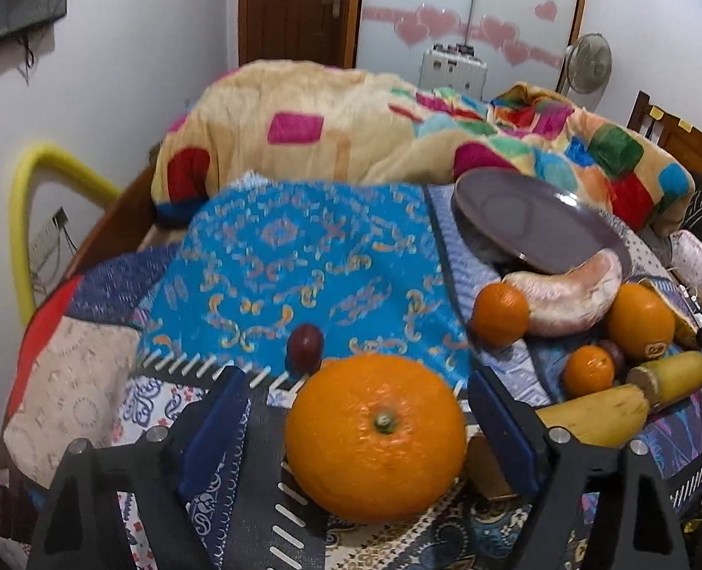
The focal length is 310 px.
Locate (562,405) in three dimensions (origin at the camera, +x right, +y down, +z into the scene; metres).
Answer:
(0.096, 0.055, 0.111)

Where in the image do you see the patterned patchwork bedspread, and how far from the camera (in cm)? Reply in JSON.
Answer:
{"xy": [306, 243], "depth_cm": 23.0}

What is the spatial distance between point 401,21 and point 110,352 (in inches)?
83.09

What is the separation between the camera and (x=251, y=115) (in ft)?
1.646

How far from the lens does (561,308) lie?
0.163 meters

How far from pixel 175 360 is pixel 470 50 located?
77.49 inches

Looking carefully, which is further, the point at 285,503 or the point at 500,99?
the point at 500,99

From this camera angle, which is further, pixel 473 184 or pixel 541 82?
pixel 541 82

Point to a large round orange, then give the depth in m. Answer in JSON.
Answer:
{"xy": [375, 436], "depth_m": 0.085}

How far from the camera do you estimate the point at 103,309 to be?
28.4 centimetres

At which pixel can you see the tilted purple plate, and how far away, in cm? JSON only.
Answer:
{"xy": [525, 218], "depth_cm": 27.2}

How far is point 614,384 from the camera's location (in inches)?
5.70

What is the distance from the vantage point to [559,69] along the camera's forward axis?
4.646 ft

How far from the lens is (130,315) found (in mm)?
289

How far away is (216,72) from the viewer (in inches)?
72.77

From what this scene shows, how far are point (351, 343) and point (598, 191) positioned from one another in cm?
64.2

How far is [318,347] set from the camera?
154 mm

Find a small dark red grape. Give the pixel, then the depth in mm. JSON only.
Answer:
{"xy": [305, 346], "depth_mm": 151}

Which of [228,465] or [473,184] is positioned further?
[473,184]

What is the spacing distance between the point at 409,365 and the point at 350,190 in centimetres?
20.9

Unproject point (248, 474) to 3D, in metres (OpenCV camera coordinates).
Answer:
(-0.045, 0.083, 0.113)

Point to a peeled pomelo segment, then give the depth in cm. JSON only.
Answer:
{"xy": [566, 294], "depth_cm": 16.8}
